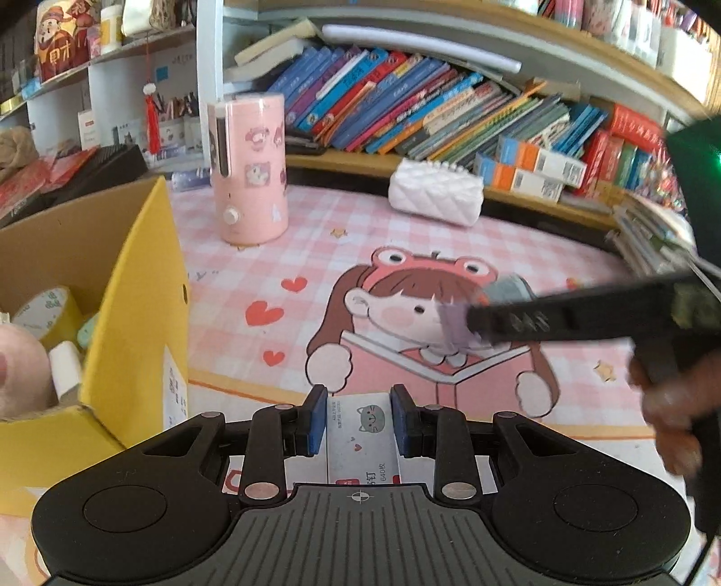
Answer this for the image: the small card pack near (363, 437) closer to the camera than pixel (261, 348)?
1) Yes 2) No
-> 1
Answer this for the image: pixel (245, 391) closer to the camera than pixel (103, 373)?
1) No 2) Yes
-> 1
Answer this for the image: pixel (298, 112) closer to the camera than pixel (223, 360)?
1) No 2) Yes
-> 1
Answer this for the image: pixel (148, 176) closer to the camera than pixel (606, 246)?
1) Yes 2) No
-> 2
I'd like to know the distance between pixel (103, 373) and the small card pack near (363, 437).
1) 9.9cm 2) 5.2cm
-> 1
Estimate how far pixel (245, 391) lies from pixel (148, 176) in the physical scene.
1) 13.9cm 2) 59.4cm 3) 36.6cm 4) 22.5cm
-> 2
